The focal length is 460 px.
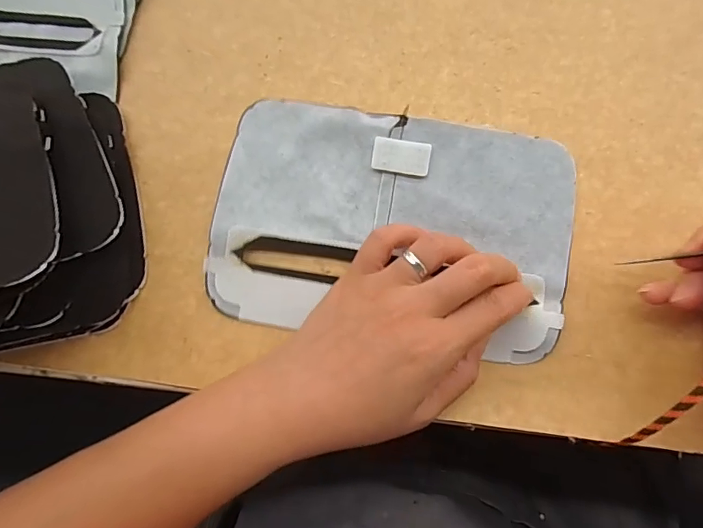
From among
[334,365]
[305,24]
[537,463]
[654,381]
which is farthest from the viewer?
[537,463]

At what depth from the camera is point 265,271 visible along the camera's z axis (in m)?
0.264

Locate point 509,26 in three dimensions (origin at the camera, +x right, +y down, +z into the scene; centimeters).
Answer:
(9.4, -14.2, 25.8)

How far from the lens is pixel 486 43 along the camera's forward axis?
259mm

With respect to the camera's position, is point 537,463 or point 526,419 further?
point 537,463

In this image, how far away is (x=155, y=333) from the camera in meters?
0.272

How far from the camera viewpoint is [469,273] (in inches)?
8.24

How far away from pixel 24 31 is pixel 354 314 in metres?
0.267

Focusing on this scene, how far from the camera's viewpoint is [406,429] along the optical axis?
0.742ft

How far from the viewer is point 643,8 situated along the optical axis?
247 mm

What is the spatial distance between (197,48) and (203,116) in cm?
4.5

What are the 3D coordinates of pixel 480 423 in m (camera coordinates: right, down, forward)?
(0.070, 0.085, 0.250)

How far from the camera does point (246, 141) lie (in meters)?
0.270

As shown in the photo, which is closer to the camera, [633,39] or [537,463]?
[633,39]

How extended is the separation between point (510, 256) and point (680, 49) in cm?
15.6

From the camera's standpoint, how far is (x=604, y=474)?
39.2cm

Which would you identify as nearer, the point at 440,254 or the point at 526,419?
the point at 440,254

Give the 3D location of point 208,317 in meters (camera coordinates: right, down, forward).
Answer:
(-0.079, 0.029, 0.267)

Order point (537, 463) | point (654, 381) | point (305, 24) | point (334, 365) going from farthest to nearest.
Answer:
point (537, 463)
point (305, 24)
point (654, 381)
point (334, 365)

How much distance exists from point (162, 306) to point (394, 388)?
14.5cm

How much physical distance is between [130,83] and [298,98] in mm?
103

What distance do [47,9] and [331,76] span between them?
0.589ft

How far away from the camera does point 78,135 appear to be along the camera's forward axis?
26.3cm
